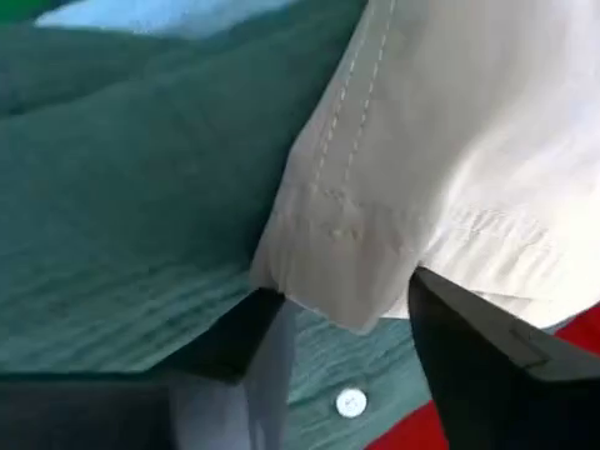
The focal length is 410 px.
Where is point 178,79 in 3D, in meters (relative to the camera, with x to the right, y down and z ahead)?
(-0.023, -0.028, 0.078)

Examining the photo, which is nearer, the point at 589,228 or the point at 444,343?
the point at 444,343

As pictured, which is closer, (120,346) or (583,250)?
(120,346)

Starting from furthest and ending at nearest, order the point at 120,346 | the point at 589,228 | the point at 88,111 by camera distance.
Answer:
the point at 589,228, the point at 120,346, the point at 88,111

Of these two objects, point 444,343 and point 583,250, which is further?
point 583,250

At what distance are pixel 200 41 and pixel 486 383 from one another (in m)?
0.083

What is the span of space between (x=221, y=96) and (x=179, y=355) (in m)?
0.051

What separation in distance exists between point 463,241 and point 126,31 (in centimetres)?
10.2

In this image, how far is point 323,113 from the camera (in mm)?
94

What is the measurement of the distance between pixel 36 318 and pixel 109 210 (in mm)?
33

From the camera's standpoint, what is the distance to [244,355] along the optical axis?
6.3cm

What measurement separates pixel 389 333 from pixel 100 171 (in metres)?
0.111

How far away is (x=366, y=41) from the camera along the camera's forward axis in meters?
0.092

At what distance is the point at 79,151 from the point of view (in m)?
0.076

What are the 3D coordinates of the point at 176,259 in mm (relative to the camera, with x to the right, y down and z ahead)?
(-29, 8, 97)

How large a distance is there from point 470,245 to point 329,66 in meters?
0.070

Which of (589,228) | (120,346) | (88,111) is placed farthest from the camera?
(589,228)

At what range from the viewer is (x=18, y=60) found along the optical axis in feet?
0.235

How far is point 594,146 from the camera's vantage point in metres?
0.131

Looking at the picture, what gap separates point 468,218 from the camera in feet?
0.386

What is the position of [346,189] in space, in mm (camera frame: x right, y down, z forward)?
(11, -9, 98)

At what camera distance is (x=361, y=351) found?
0.148 meters

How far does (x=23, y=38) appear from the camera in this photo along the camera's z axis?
71mm
